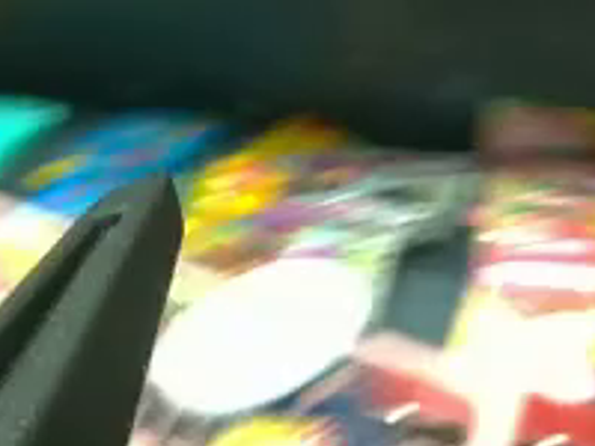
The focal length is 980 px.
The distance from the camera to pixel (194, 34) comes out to 38.0 inches.
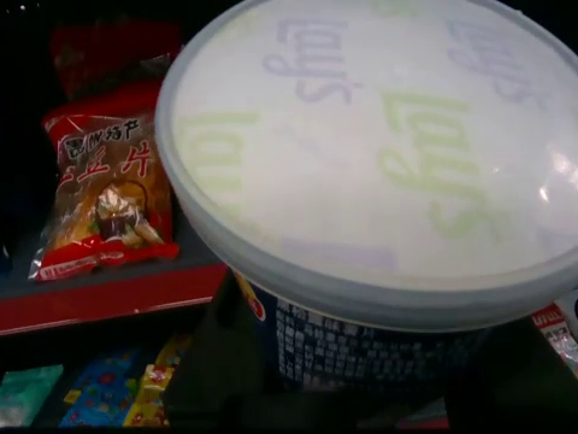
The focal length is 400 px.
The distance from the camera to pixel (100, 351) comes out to 36.1 inches.
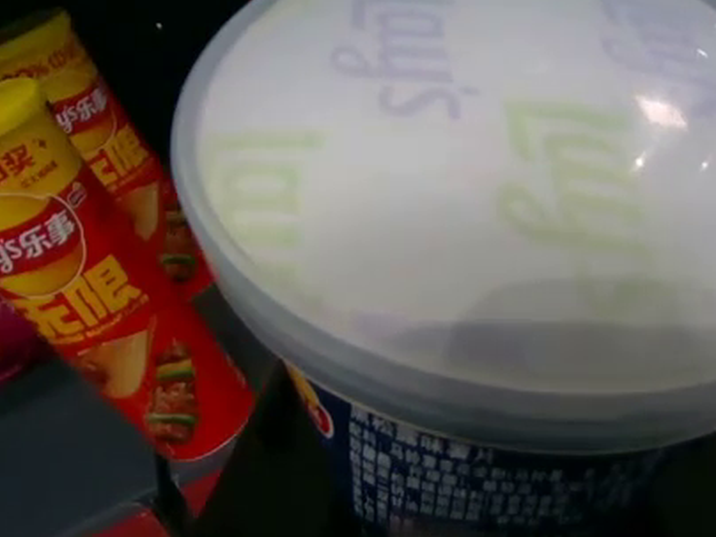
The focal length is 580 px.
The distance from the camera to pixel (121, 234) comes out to 10.6 inches.
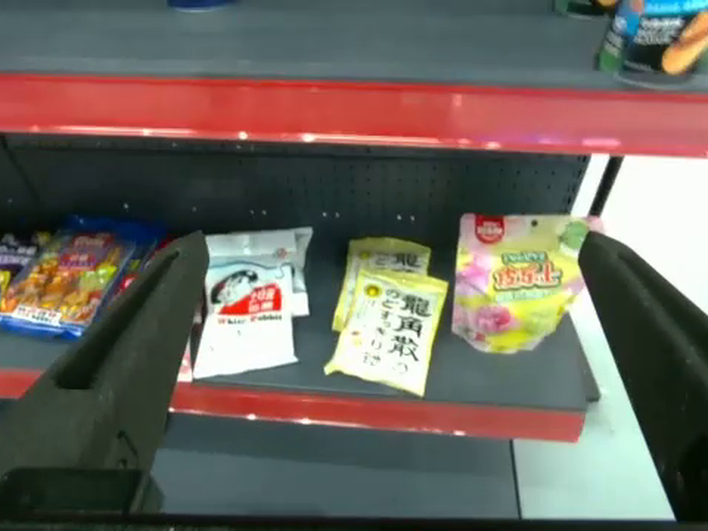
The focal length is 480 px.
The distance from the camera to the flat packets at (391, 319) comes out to 26.3 inches.
